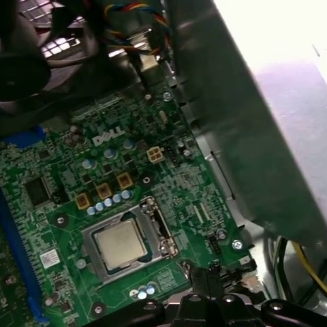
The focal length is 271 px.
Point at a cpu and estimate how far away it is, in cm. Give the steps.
Position in the image: (121, 244)
Edge pixels: (100, 253), (140, 237)
Span in pixels = √((140 − 100)² + (253 − 237)²) = 43 px
Physical span ≈ 3.2 cm
Distance from the camera = focal length × physical span / span in pixels = 271 × 3.2 / 43 = 20.2 cm
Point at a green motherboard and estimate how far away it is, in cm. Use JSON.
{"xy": [75, 177], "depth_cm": 21.8}
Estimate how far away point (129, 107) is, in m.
0.224
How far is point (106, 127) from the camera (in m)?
0.222
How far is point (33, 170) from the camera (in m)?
0.218
